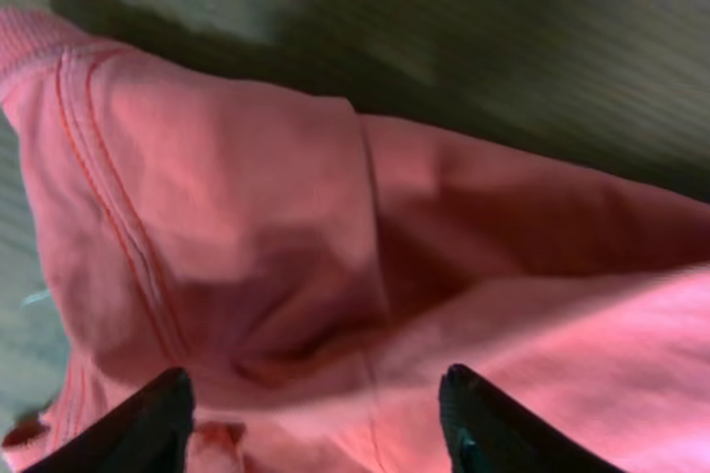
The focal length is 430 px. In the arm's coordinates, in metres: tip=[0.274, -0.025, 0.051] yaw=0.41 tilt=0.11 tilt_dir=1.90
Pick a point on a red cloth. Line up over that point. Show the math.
Red cloth: pixel (304, 248)
Spot straight below the gripper: (313, 290)
Offset right in the image ≈ -0.003 m
Offset up in the image ≈ 0.014 m
Image right, in the arm's axes = (cos(yaw), sin(yaw)) = (cos(0.41), sin(0.41)) = (0.917, 0.399)
Image up, in the arm's axes = (-sin(yaw), cos(yaw)) = (-0.399, 0.917)
Move = offset right × image right + offset up × image up = -0.003 × (0.917, 0.399) + 0.014 × (-0.399, 0.917) = (-0.008, 0.012) m
Goal = tip + move = (0.274, -0.025) + (-0.008, 0.012) = (0.266, -0.013) m
Distance to move = √((-0.008)² + 0.012²) = 0.014 m
Already lined up (within 0.02 m)? 0.014 < 0.02, so yes
